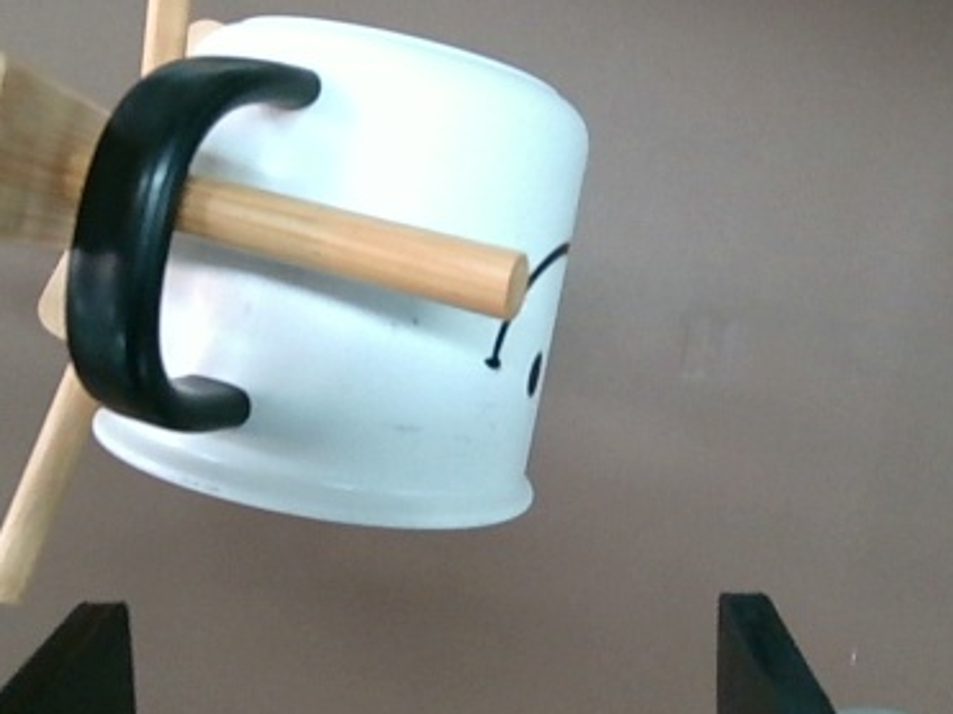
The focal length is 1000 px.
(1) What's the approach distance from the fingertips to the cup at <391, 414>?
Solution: 1.7 centimetres
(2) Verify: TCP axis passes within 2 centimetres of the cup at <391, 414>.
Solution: no
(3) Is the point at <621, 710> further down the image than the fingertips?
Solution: yes
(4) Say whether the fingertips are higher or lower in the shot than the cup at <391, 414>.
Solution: lower
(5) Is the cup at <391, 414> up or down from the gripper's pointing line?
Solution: up
